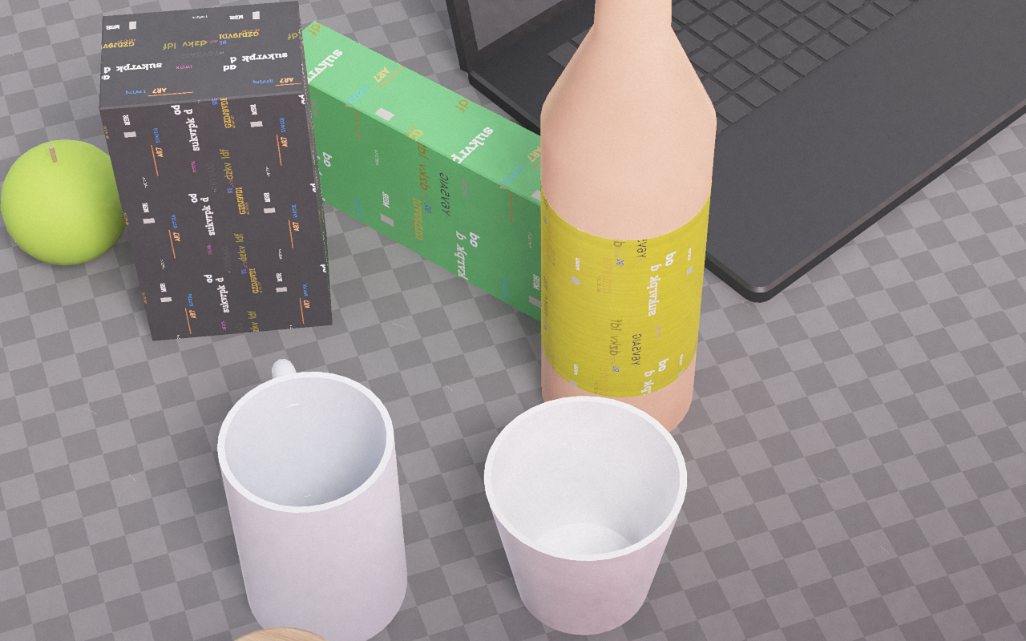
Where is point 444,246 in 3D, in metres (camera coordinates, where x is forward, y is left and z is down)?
(1.057, 0.036, -0.039)

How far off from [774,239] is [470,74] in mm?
208

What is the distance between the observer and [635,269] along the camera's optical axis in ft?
2.94

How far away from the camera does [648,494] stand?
3.037 feet

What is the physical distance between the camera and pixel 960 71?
1.15 metres

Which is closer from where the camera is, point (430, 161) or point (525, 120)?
point (430, 161)

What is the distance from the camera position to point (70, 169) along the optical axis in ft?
3.41

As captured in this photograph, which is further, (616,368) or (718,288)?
(718,288)

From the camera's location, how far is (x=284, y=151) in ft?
3.11

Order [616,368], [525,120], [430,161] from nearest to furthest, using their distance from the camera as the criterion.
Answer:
[616,368]
[430,161]
[525,120]

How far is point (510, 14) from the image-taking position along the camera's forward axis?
1157mm

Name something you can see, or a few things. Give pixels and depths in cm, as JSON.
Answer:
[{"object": "cup", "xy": [584, 506], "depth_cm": 95.4}]

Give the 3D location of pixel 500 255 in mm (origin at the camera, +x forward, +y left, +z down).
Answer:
(1030, 6, -33)

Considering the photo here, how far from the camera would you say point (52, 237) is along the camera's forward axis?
40.86 inches

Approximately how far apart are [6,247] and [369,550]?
1.069 ft

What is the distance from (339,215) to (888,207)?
0.29m

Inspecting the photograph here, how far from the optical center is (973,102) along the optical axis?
113.1 cm

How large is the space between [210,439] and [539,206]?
0.652 ft
